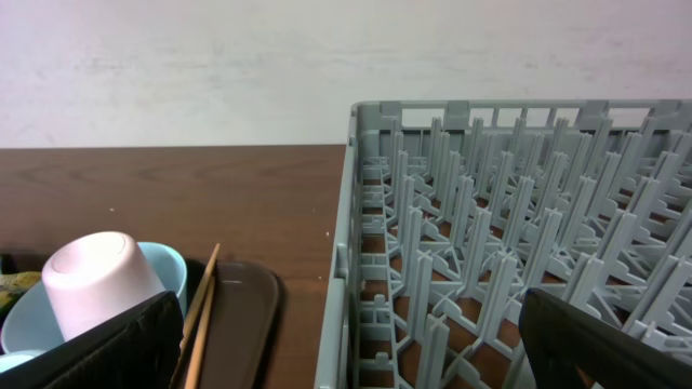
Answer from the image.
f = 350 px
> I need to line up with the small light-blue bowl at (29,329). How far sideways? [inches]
9.0 inches to the left
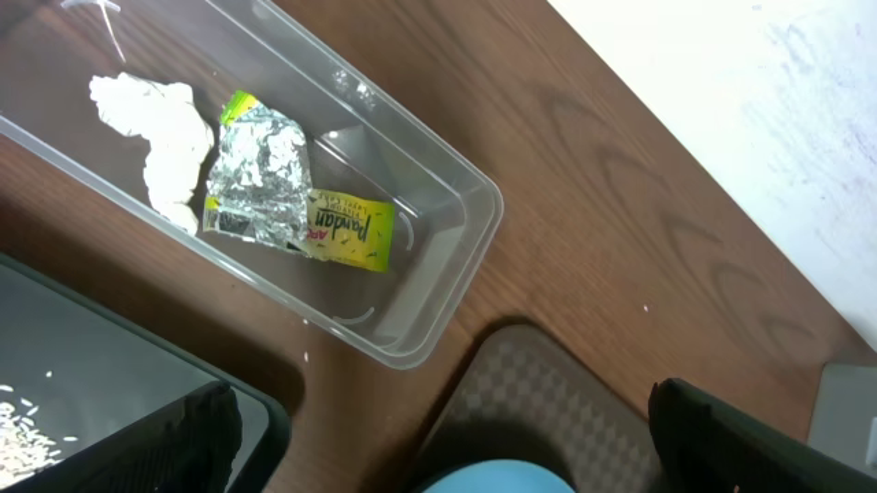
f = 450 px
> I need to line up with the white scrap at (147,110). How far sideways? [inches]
7.0 inches to the left
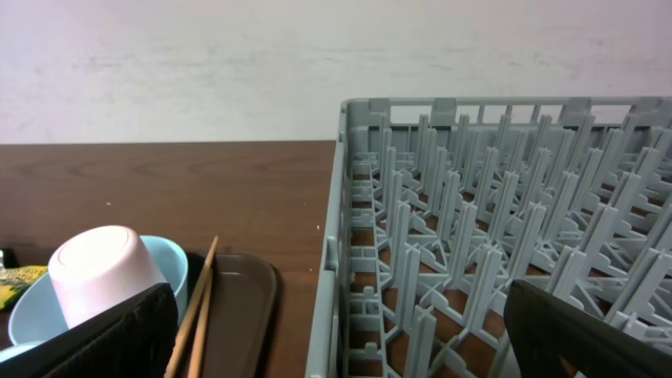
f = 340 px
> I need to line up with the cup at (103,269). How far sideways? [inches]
6.1 inches to the left
